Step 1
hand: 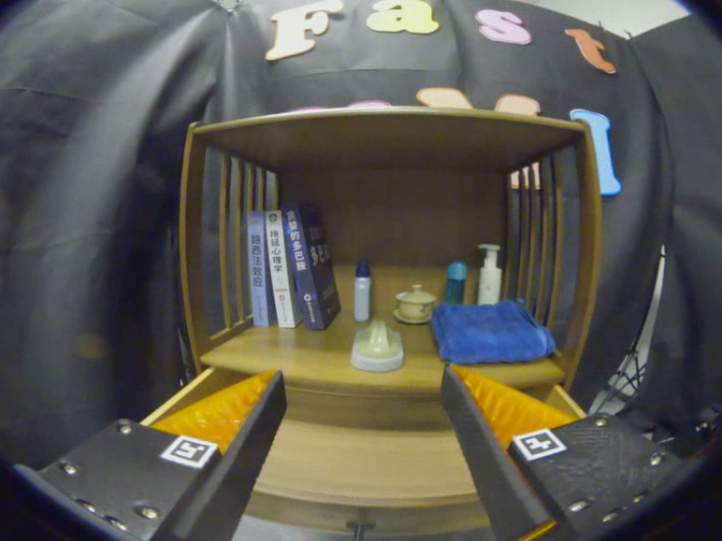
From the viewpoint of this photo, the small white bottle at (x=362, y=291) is 0.62 meters away.
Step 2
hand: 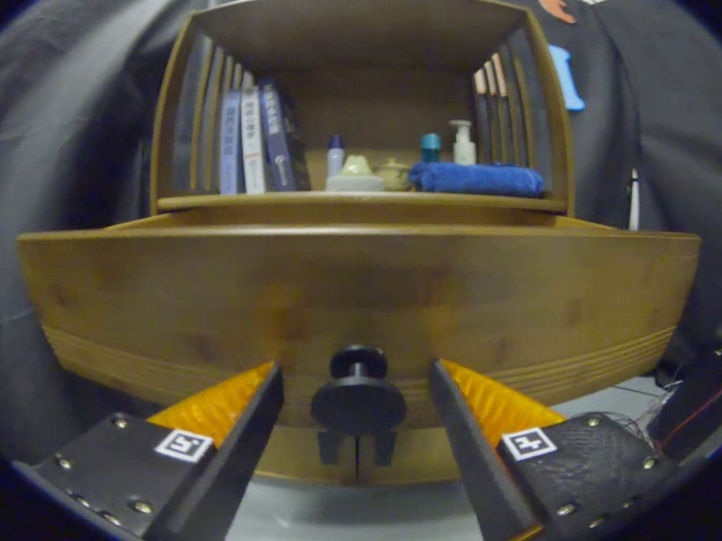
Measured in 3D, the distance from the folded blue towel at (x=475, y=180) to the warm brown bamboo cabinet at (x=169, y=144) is 0.43 meters.
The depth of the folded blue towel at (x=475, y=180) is 0.37 meters.
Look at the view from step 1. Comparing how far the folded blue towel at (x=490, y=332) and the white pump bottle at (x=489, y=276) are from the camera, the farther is the white pump bottle.
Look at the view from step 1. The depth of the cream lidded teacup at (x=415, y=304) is 0.60 meters.
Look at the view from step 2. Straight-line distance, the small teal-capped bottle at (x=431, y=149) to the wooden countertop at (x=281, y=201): 0.37 meters.
